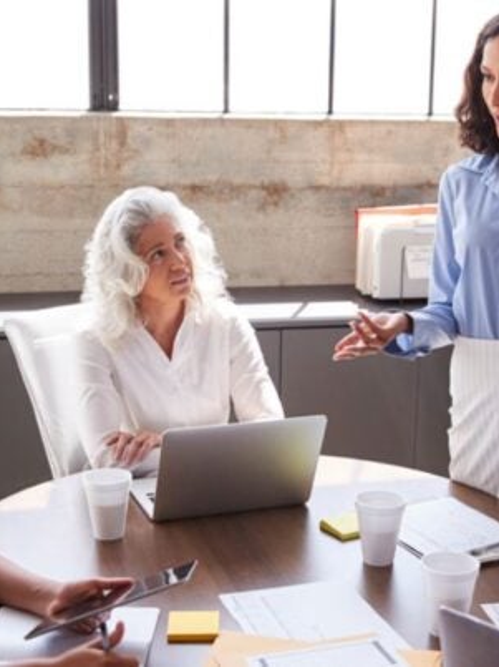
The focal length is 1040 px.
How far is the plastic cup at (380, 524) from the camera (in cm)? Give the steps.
Endpoints: (382, 490), (368, 566)
Real span ≈ 12.5 cm
Apparent span = √((382 − 368)² + (566 − 490)²) = 77 px
Depth = focal length × real span / apparent span = 1040 × 12.5 / 77 = 168.8 cm
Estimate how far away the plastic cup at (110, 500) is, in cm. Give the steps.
Endpoints: (106, 467), (106, 541)
Real span ≈ 12.5 cm
Apparent span = 541 − 467 = 74 px
Depth = focal length × real span / apparent span = 1040 × 12.5 / 74 = 175.7 cm
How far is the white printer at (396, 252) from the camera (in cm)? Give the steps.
Endpoints: (395, 205), (395, 300)
Real span ≈ 33.1 cm
Apparent span = 300 − 205 = 95 px
Depth = focal length × real span / apparent span = 1040 × 33.1 / 95 = 362.4 cm
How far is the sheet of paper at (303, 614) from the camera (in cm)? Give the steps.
Endpoints: (219, 596), (409, 644)
Real span ≈ 28.9 cm
Apparent span = √((409 − 219)² + (644 − 596)²) = 196 px
Depth = focal length × real span / apparent span = 1040 × 28.9 / 196 = 153.3 cm
